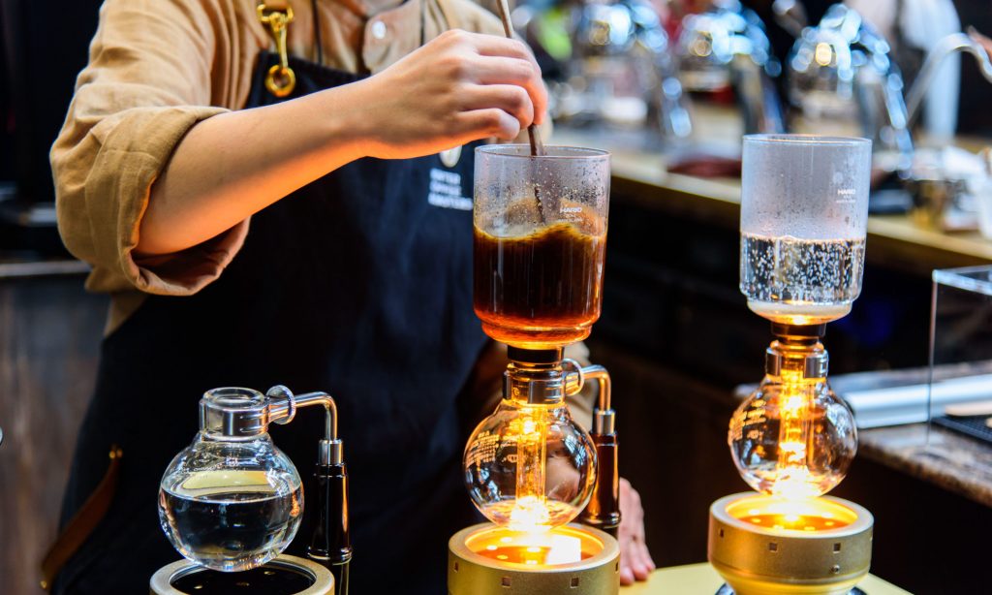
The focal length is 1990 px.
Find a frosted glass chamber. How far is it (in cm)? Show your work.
Position in the image: (803, 224)
Edge pixels: (797, 324), (808, 137)
Span in the image = √((808 − 797)² + (324 − 137)²) = 187 px
Real span ≈ 12.0 cm
Distance = focal length × real span ÷ span in the image = 1990 × 12.0 ÷ 187 = 127.7 cm
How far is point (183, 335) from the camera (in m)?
1.498
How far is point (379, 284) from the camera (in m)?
1.526
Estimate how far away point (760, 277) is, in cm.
130.4
